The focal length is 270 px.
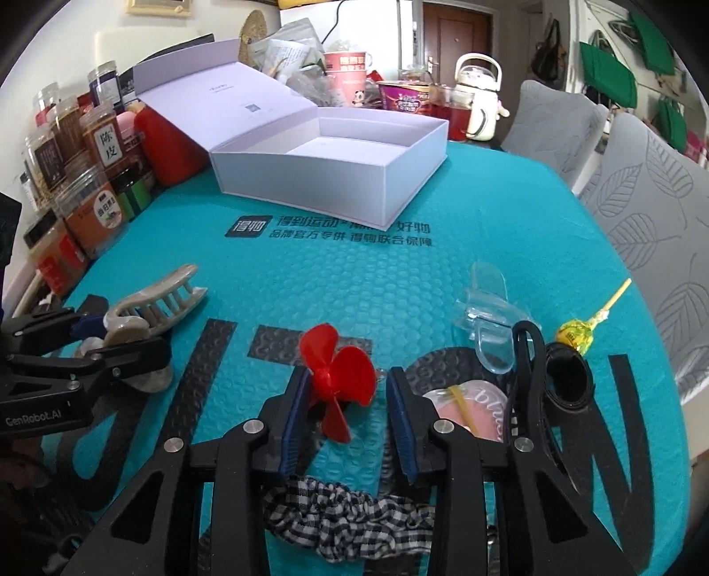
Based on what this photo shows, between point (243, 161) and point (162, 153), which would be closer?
point (243, 161)

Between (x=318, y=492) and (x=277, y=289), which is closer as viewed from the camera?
(x=318, y=492)

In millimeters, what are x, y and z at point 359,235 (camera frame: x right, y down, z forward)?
(8, -54, 217)

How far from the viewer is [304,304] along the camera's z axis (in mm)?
171

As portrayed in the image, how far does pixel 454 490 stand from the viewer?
50mm

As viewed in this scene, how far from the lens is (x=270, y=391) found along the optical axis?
13.4cm

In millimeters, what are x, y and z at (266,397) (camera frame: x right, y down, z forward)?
(-43, 50, 132)

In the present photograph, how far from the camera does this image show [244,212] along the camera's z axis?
25.6cm

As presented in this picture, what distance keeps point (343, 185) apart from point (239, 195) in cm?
14.7

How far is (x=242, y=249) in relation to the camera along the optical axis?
0.21 m

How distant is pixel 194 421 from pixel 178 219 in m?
0.25

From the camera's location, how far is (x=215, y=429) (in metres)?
0.12

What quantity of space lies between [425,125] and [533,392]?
360 mm

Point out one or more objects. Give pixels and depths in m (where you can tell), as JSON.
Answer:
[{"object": "teal bubble mat", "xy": [354, 274], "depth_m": 0.187}, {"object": "clear plastic clip", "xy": [485, 310]}, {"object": "black band", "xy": [570, 381]}, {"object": "red propeller", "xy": [341, 376], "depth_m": 0.105}, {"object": "open white box", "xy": [328, 186], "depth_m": 0.216}, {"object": "checked scrunchie", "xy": [341, 513], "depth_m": 0.076}]

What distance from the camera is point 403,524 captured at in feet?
0.24

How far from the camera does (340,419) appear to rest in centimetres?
10.9

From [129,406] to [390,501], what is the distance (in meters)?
0.16

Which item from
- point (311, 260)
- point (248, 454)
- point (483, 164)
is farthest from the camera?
point (483, 164)
